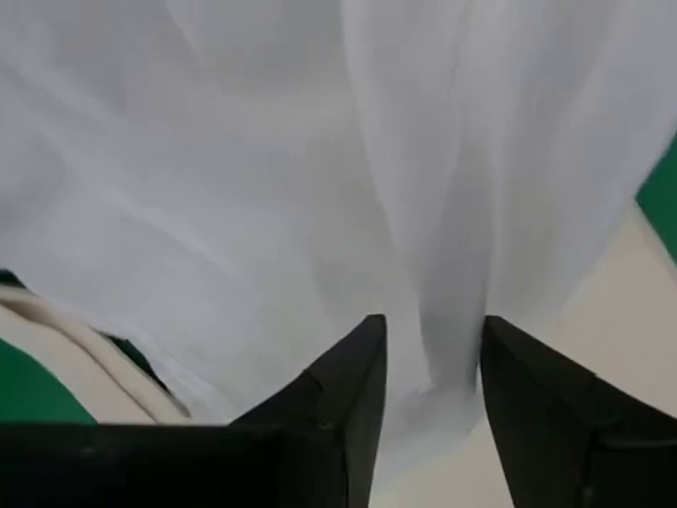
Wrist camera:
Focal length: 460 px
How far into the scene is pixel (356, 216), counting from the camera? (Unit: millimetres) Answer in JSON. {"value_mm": 182}
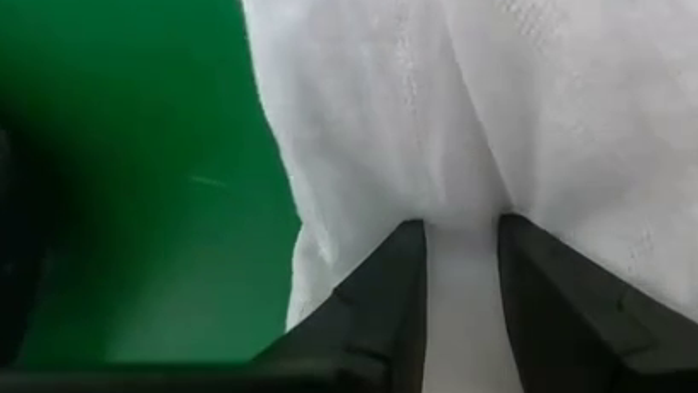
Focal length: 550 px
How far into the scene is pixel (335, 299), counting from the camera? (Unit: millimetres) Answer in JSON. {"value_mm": 72}
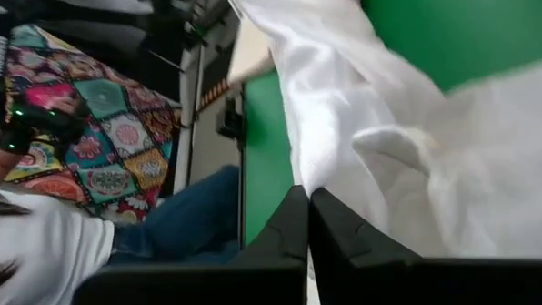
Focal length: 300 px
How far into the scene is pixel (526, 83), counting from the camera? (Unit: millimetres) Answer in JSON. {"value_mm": 243}
